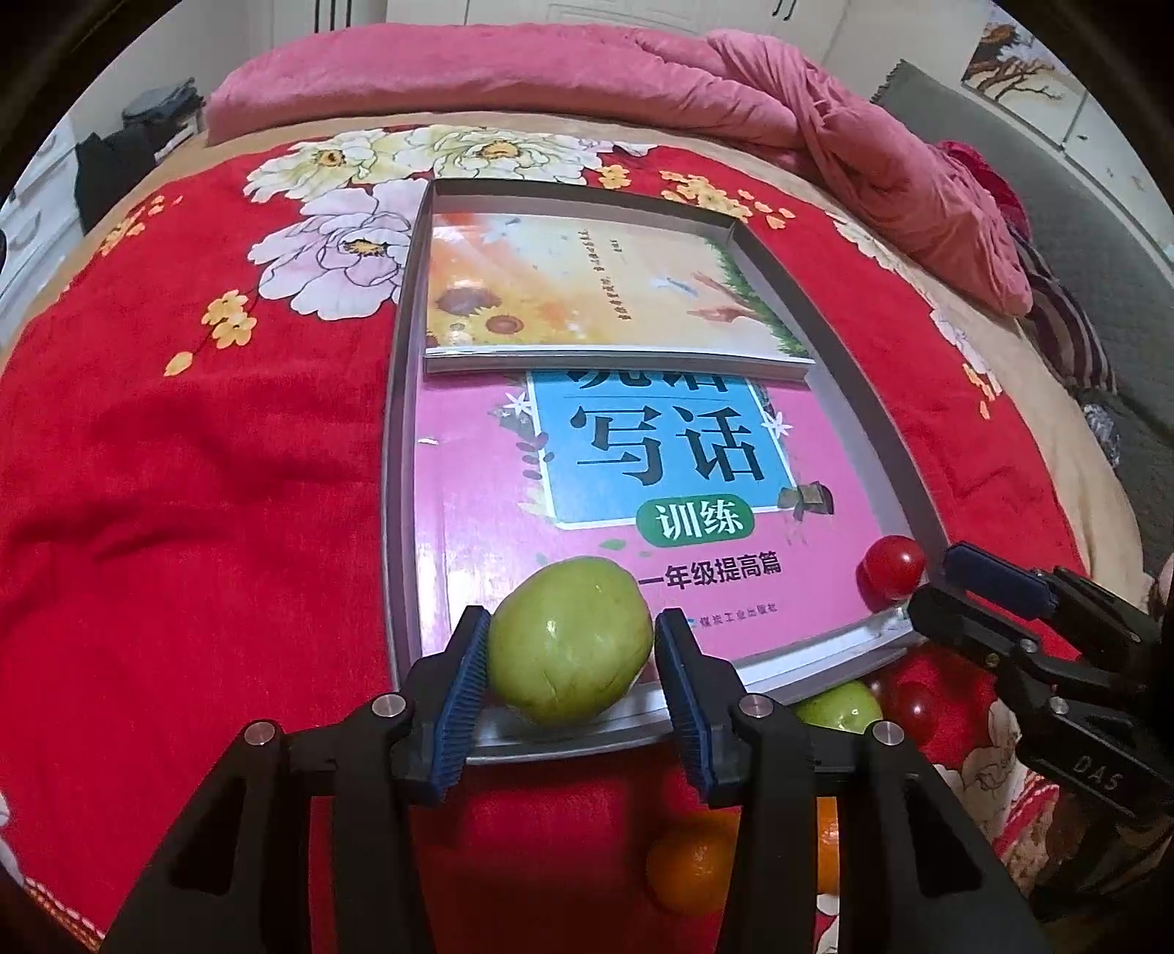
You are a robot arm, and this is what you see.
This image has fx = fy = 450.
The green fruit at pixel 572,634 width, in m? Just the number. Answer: 0.037
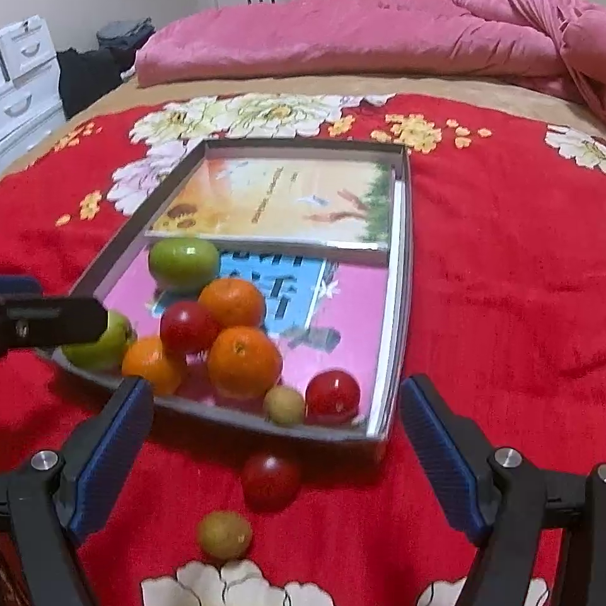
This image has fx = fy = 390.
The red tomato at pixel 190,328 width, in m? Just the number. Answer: 0.033
